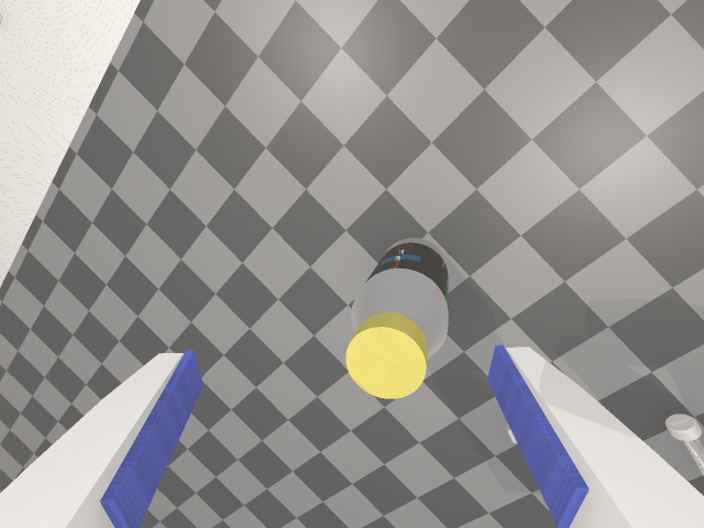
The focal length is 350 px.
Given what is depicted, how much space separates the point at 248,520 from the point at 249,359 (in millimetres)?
188

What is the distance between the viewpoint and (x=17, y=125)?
1.38 meters

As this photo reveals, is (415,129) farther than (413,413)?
No

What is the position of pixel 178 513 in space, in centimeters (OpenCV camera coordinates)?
(-18.6, 26.8, 38.1)

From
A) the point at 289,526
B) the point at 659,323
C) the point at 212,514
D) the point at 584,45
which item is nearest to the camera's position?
the point at 584,45

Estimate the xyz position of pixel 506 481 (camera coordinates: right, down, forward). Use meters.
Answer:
(0.117, 0.164, 0.268)

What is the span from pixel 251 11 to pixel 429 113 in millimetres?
129

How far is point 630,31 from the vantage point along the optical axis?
178mm

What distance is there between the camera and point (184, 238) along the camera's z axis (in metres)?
0.28

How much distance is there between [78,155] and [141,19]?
0.12 meters

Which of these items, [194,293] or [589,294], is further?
[194,293]

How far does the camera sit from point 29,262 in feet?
1.09

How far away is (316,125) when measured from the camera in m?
0.23

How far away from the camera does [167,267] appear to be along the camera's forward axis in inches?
11.56

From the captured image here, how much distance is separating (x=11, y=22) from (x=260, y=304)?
1737mm

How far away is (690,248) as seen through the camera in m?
0.20

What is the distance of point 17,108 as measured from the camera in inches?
53.23
